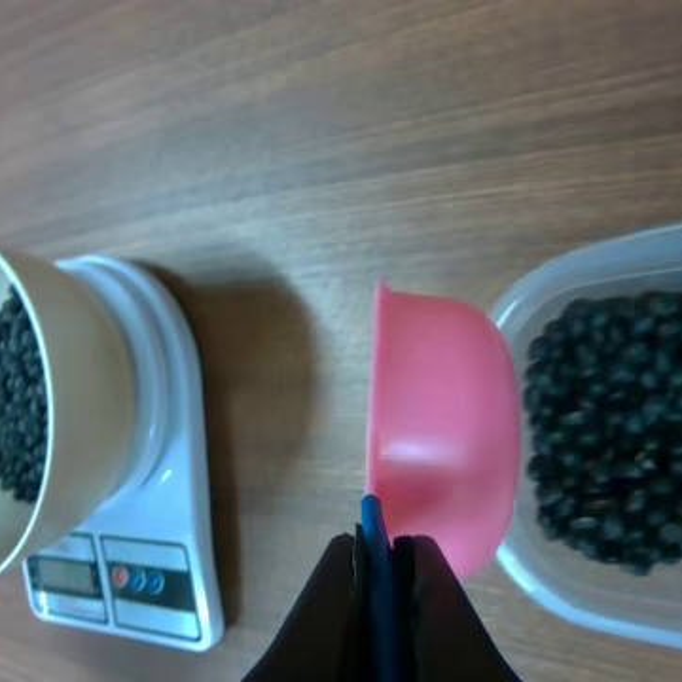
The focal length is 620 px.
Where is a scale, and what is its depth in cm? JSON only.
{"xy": [120, 580], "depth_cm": 34.7}
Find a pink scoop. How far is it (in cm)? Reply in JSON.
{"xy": [444, 394], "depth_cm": 13.0}
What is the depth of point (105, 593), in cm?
35.4
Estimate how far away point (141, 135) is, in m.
0.36
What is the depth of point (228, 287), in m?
0.34
